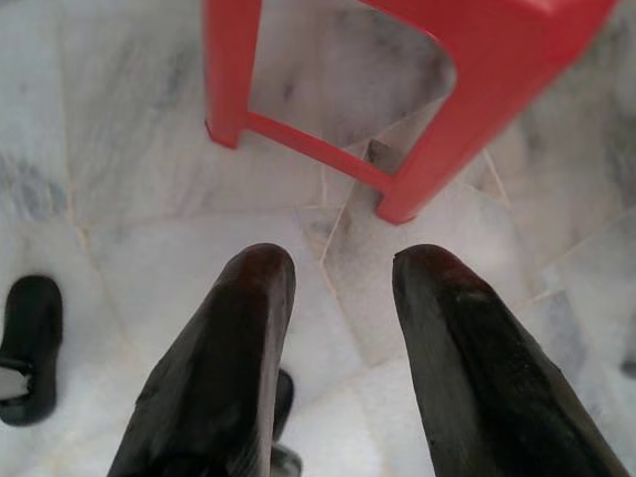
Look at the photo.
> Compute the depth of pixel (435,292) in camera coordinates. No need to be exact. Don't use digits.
eight centimetres
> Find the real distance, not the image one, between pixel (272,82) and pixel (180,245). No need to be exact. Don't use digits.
twenty-eight centimetres
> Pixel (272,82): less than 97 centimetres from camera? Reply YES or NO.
YES
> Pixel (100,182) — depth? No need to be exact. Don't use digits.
sixty-three centimetres
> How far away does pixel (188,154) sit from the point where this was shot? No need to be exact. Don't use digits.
sixty-five centimetres
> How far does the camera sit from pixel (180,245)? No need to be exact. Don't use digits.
sixty-four centimetres
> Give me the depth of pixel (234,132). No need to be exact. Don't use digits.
fifty-nine centimetres
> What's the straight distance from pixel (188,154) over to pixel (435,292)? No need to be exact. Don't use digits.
sixty-two centimetres
